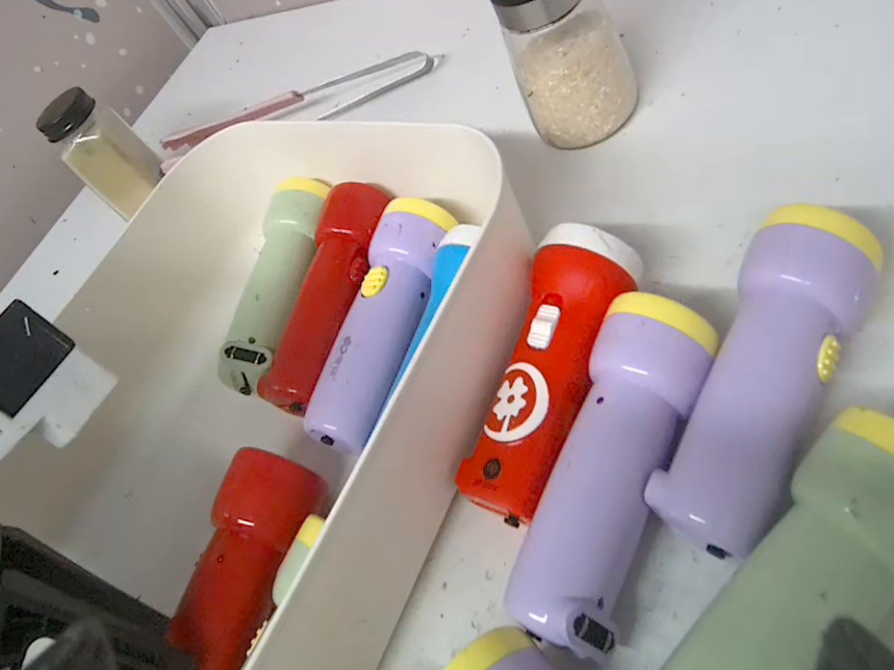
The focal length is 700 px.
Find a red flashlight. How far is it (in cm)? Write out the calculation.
Pixel: (585, 265)
Endpoints: (478, 504), (604, 232)
Apparent size = √((604 − 478)² + (504 − 232)²) = 300 px
Real size ≈ 11.6 cm
Depth = focal length × real size ÷ apparent size = 700 × 11.6 ÷ 300 = 27.1 cm
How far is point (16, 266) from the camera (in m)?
0.70
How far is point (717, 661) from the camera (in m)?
0.20
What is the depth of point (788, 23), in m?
0.39
